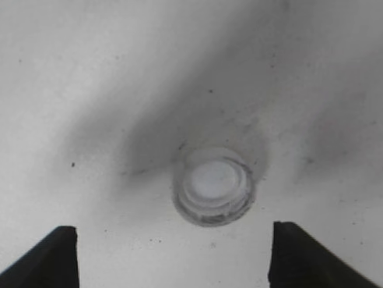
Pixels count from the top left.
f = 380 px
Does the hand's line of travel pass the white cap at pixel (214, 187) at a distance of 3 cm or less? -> yes
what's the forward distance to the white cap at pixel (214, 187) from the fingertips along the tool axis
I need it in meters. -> 0.029
